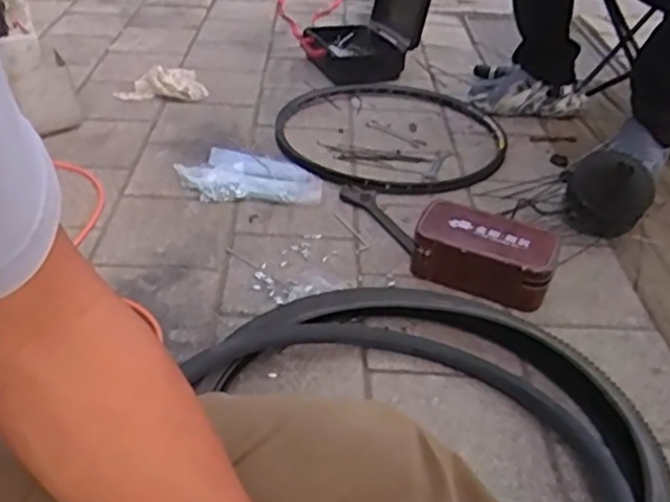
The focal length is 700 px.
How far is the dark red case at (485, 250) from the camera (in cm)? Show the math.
Edges: (414, 231), (554, 275)
Real size: about 25.7 cm
Apparent size = sqrt((554 - 414)^2 + (275 - 231)^2) = 147 px
Depth = focal length * real size / apparent size = 700 * 25.7 / 147 = 122.4 cm
